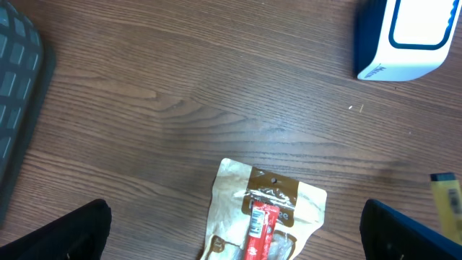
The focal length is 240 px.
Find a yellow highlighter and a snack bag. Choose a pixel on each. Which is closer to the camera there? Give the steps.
Yellow highlighter: pixel (445, 183), depth ≈ 25.7 cm
Snack bag: pixel (250, 190), depth ≈ 31.3 cm
Comparison: 25.7 < 31.3
Closer to the camera: yellow highlighter
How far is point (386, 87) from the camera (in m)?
0.340
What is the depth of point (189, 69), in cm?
33.5
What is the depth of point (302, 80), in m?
0.337
